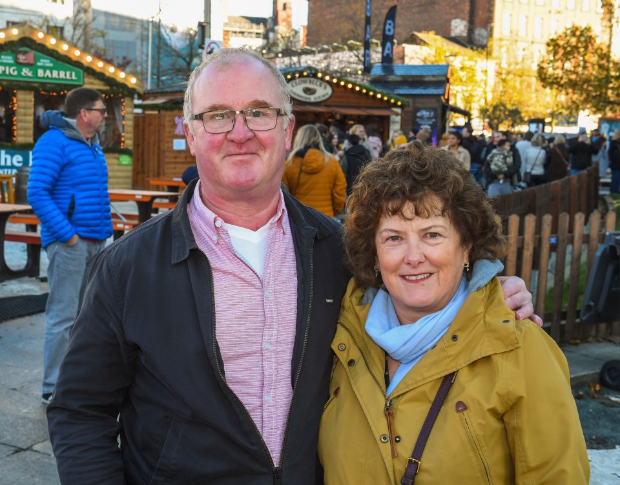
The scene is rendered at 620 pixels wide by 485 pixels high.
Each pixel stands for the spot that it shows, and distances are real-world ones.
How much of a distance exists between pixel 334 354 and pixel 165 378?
588 mm

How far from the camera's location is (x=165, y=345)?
210cm

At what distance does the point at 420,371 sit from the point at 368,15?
3596 cm

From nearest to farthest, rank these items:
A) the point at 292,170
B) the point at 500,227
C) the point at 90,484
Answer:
the point at 90,484 → the point at 500,227 → the point at 292,170

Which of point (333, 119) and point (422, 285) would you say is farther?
point (333, 119)

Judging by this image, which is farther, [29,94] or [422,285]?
[29,94]

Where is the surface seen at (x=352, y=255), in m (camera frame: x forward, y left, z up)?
(2.49, -0.15, -0.05)

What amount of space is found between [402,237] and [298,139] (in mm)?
5638

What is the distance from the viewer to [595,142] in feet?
73.6

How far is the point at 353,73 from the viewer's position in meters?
36.2

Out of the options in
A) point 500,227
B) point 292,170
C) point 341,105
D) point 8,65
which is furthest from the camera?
point 341,105

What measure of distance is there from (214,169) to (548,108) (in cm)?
6035

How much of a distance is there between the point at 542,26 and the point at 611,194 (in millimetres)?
64993

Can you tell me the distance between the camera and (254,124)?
226 cm

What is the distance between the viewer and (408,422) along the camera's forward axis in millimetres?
2135

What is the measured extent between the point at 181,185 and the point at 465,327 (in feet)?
45.2

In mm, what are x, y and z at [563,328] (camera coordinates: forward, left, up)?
(6906, -2460, -833)

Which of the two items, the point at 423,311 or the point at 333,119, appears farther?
the point at 333,119

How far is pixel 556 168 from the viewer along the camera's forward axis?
16.9 metres

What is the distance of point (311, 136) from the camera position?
25.4 ft

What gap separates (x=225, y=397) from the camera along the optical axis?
2102 millimetres

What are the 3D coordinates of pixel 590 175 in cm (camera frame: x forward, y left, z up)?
(1609, -634, 150)

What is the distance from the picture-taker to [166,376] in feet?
6.88
